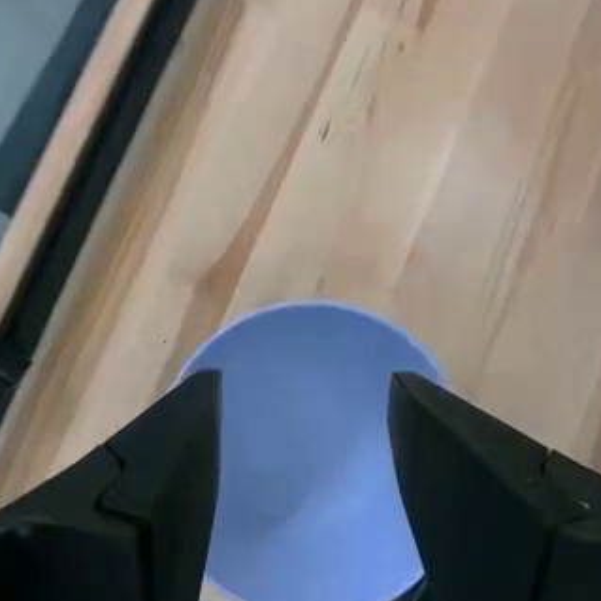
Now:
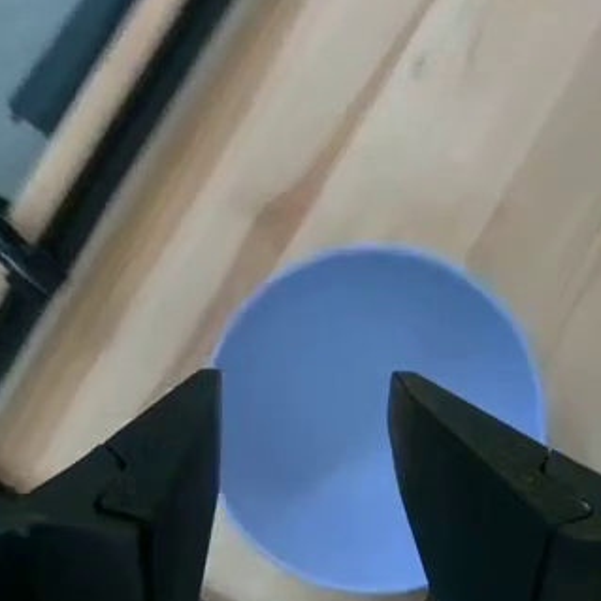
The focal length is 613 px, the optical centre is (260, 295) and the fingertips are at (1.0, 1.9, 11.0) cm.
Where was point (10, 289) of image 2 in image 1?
out of view
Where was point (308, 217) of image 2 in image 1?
[241, 280]
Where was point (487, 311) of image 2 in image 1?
[409, 352]
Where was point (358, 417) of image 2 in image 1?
[316, 456]
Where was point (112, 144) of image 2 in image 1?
[62, 220]
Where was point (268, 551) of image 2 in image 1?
[241, 598]
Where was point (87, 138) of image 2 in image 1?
[43, 215]
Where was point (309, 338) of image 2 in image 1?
[254, 391]
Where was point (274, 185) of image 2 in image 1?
[209, 251]
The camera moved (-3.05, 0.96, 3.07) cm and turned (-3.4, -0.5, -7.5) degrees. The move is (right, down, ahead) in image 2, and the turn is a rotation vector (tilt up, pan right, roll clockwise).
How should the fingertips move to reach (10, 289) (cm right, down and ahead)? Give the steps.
Same point in image 1: out of view, so can't triangulate
Depth ≈ 31.1 cm
Right of the camera = (x − centre x) × depth ÷ focal length = (10 − 260) × 31.1 ÷ 613 = -12.7 cm
Down from the camera = (y − centre y) × depth ÷ focal length = (289 − 295) × 31.1 ÷ 613 = -0.3 cm
From the fingertips = (right, down, depth) − fingertips = (-12.7, -0.3, 31.1) − (1.0, 1.9, 11.0) = (-13.7, -2.2, 20.1) cm
Would the fingertips close on that exact spot? no
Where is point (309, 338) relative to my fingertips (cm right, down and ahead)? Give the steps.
Same point in image 1: (254, 391)
Lens distortion: small
With the camera's turn undone = (254, 391) rotated by (3.4, 0.5, 7.5) degrees = (249, 353)
Parallax in x = 249 − 309 = -60 px
Pixels from centre = 249 − 260 = -11 px
Depth = (focal length × move right − pixels from centre × move ahead) ÷ parallax = (613 × (-3.05) − (-11) × 3.07) ÷ (-60) = (-1869.65 − (-33.77)) ÷ (-60) = -1835.88 ÷ (-60) = 30.6 cm
Right of the camera = (x − centre x) × depth ÷ focal length = (309 − 260) × 30.6 ÷ 613 = 2.4 cm
Down from the camera = (y − centre y) × depth ÷ focal length = (338 − 295) × 30.6 ÷ 613 = 2.1 cm
From the fingertips = (right, down, depth) − fingertips = (2.4, 2.1, 30.6) − (1.0, 1.9, 11.0) = (1.4, 0.2, 19.6) cm
Would the fingertips close on that exact spot? no
